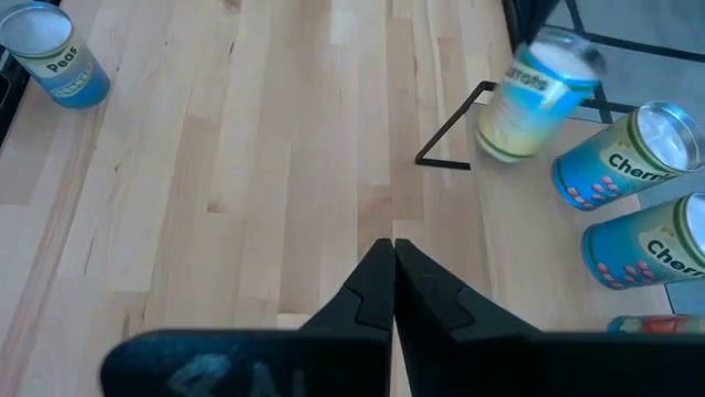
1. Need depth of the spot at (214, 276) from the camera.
0.411 m
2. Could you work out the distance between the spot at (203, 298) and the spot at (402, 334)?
0.369 m
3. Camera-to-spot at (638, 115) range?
0.303 m
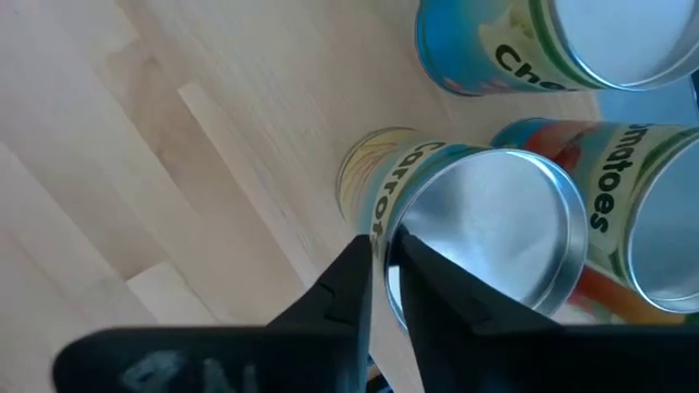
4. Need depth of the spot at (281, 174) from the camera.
0.190 m
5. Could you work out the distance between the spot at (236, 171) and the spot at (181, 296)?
0.137 m
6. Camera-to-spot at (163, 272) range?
0.339 m
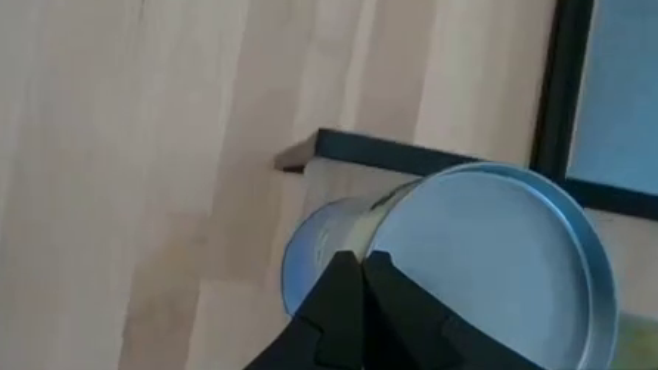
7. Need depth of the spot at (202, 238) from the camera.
0.345 m
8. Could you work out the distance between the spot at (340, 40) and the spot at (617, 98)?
1.269 m
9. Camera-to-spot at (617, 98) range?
1.358 m
